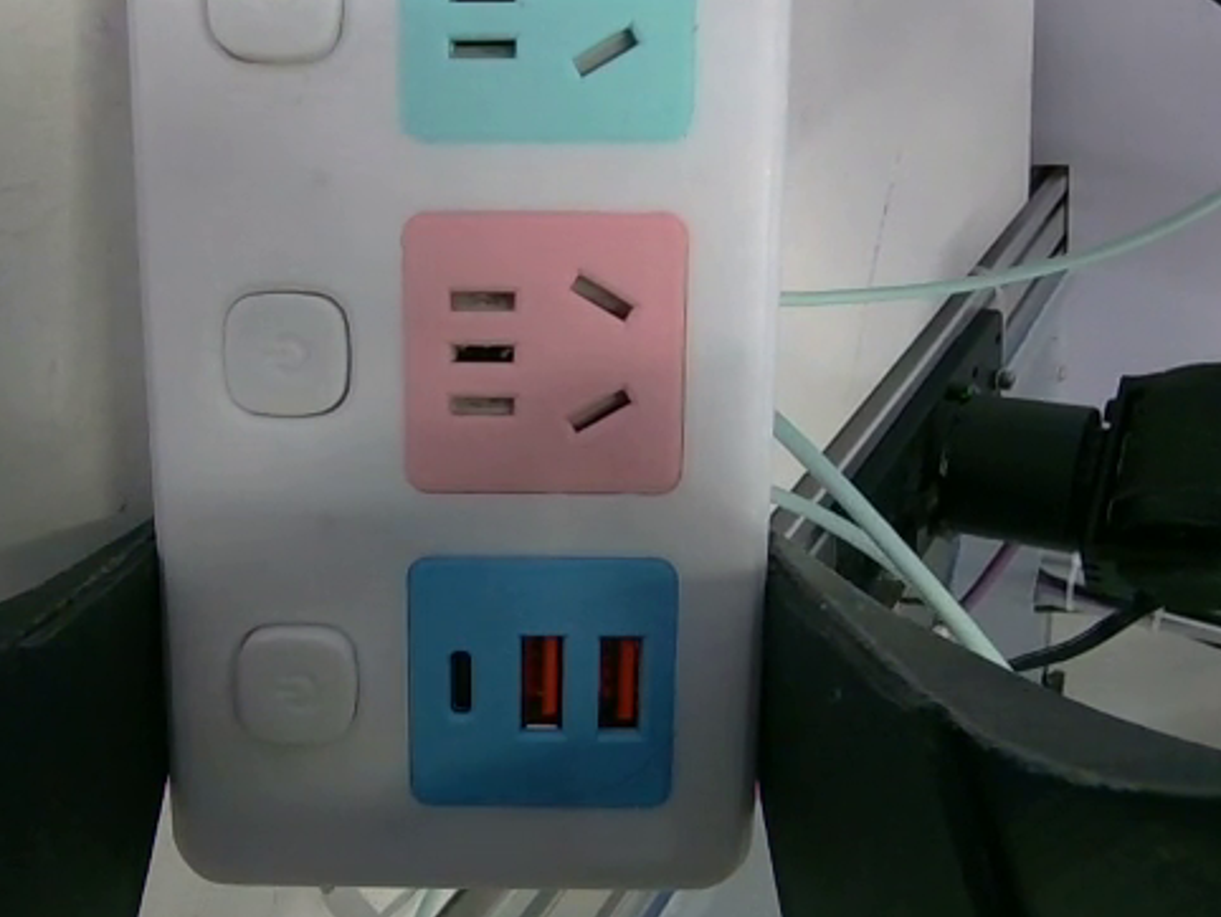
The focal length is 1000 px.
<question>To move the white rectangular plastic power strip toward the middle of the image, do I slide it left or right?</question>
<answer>Right</answer>
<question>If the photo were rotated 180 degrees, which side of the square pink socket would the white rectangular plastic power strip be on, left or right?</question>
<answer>Right</answer>
